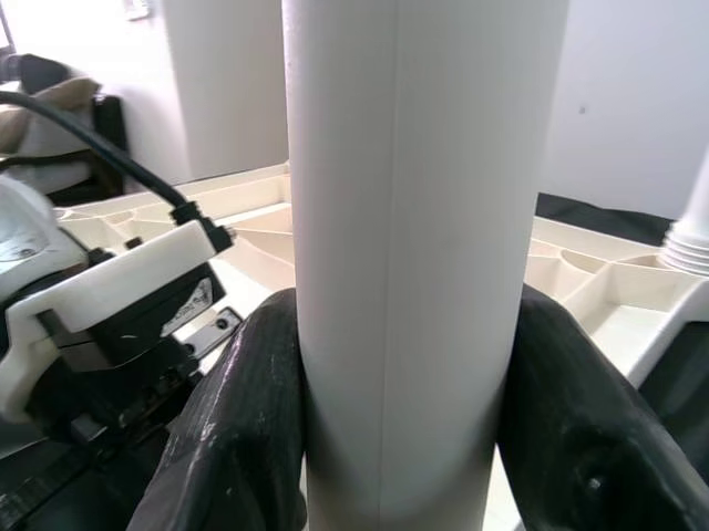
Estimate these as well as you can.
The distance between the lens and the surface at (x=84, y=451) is 14 cm.
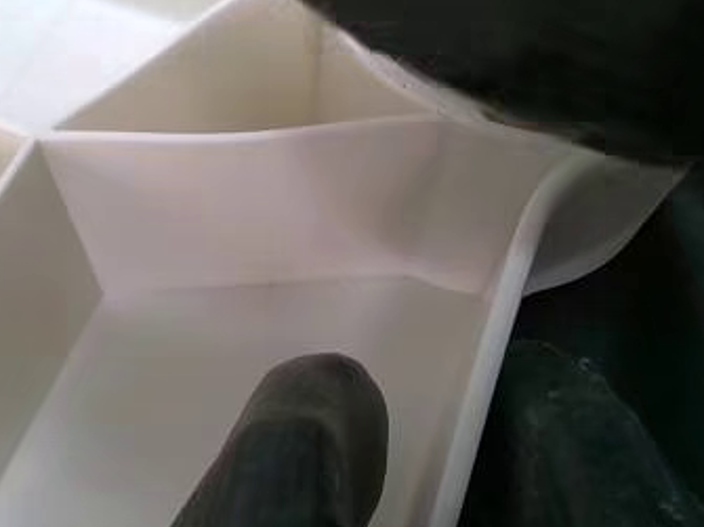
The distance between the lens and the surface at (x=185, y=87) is 13 cm.
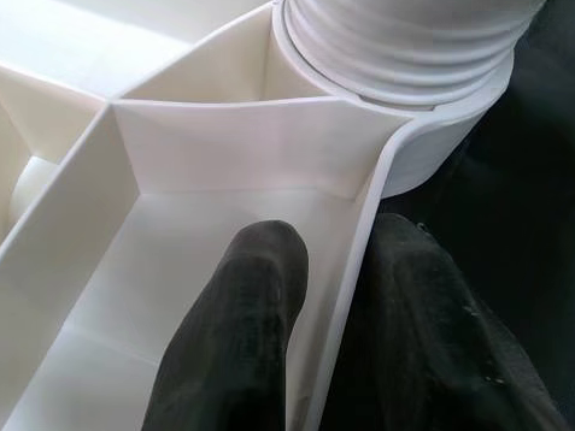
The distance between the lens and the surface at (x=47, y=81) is 11 cm.
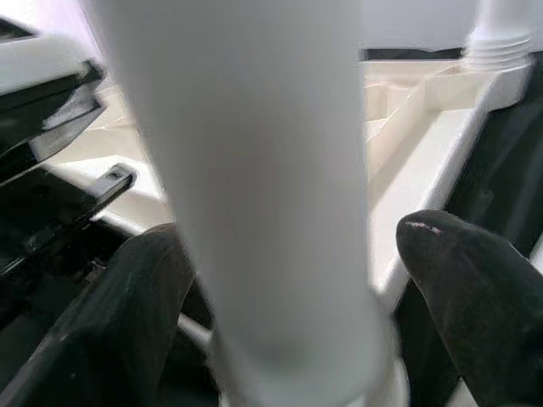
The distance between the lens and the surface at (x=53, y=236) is 12 cm.
